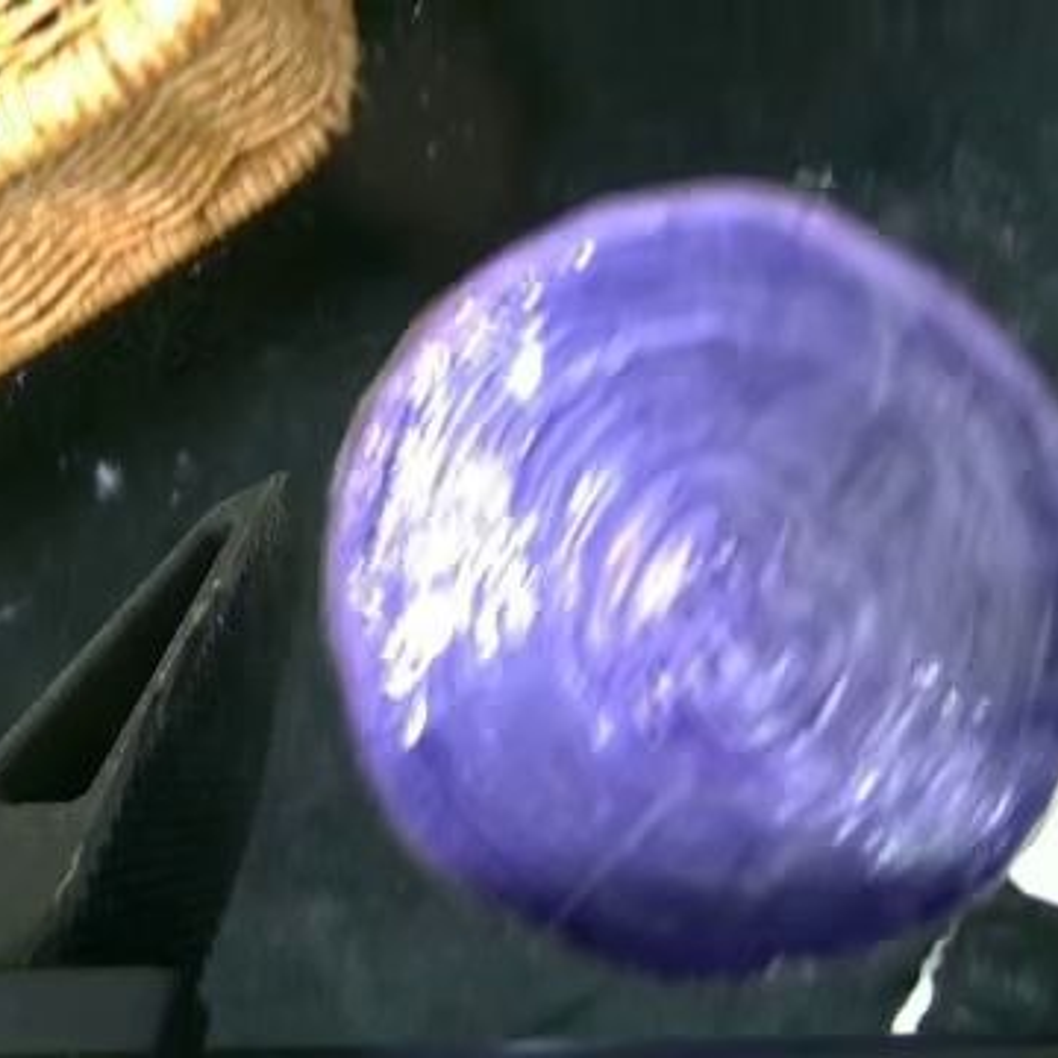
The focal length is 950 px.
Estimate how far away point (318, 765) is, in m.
0.19
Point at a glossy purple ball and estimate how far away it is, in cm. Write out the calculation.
Location: (718, 574)
Opposite edges: (544, 919), (889, 244)
Size in pixels = √((889 − 544)² + (919 − 244)²) = 758 px
Actual size ≈ 5.8 cm
Depth = focal length × actual size ÷ size in pixels = 950 × 5.8 ÷ 758 = 7.3 cm
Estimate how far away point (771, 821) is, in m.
0.07
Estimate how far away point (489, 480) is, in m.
0.07
